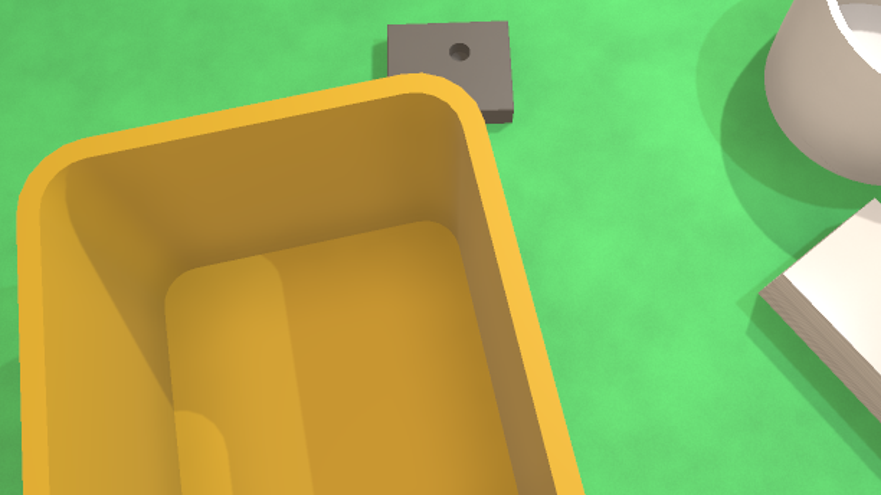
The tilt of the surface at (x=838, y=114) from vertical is 3 degrees.
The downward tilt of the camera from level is 72 degrees.
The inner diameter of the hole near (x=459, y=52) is 11 millimetres.
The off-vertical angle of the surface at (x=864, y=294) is 90 degrees.
